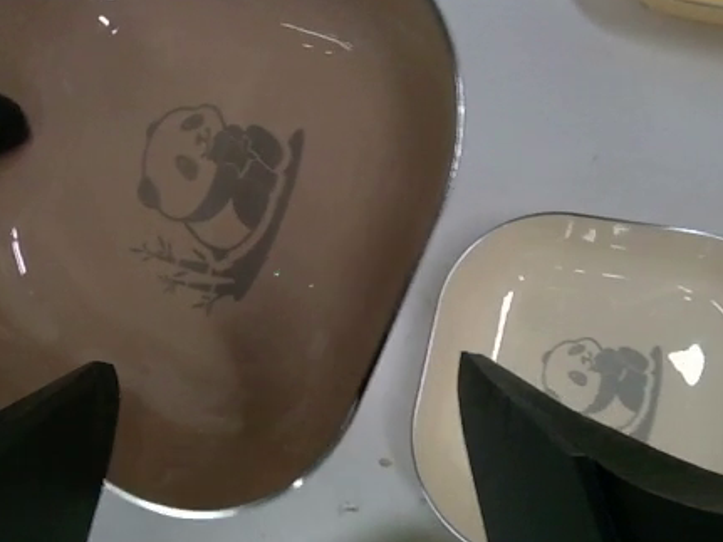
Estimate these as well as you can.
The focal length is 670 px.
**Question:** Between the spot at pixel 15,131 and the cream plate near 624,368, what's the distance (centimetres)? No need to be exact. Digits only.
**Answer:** 25

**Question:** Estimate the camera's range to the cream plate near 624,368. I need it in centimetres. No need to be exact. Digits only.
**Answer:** 30

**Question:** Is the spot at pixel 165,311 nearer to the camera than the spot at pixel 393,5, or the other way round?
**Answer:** spot at pixel 393,5

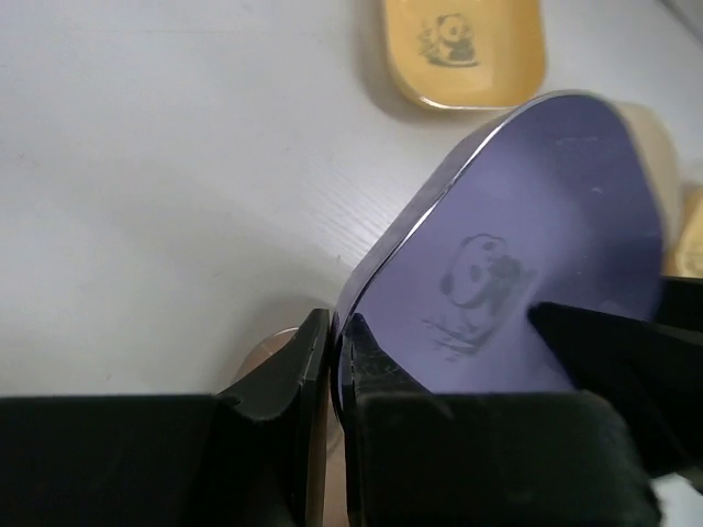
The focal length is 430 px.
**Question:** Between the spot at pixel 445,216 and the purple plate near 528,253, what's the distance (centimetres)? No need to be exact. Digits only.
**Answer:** 4

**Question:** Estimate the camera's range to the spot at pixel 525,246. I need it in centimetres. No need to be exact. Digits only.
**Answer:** 18

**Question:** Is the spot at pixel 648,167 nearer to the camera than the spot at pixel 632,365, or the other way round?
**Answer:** spot at pixel 632,365

